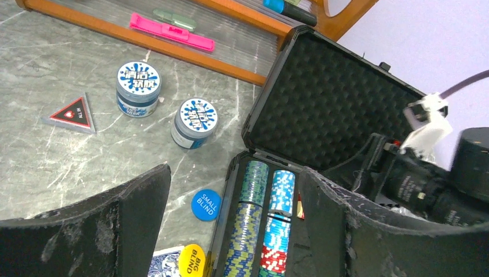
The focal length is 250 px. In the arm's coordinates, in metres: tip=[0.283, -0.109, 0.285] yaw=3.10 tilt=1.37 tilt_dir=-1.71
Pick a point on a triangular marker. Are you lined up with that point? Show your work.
Triangular marker: pixel (72, 116)
Where the gripper would land if it went straight down: (161, 224)
Error right in the image ≈ -0.153 m
Error up in the image ≈ 0.142 m
Image right, in the arm's axes = (cos(yaw), sin(yaw)) = (cos(3.10), sin(3.10)) = (-0.999, 0.042)
Image up, in the arm's axes = (-sin(yaw), cos(yaw)) = (-0.042, -0.999)
Move = error right × image right + error up × image up = -0.153 × (-0.999, 0.042) + 0.142 × (-0.042, -0.999) = (0.147, -0.148) m
New position = tip + move = (0.283, -0.109) + (0.147, -0.148) = (0.430, -0.257) m
Length of the move = √(0.147² + (-0.148)²) = 0.209 m
Lined up (within 0.02 m)? 0.209 ≥ 0.02, so no
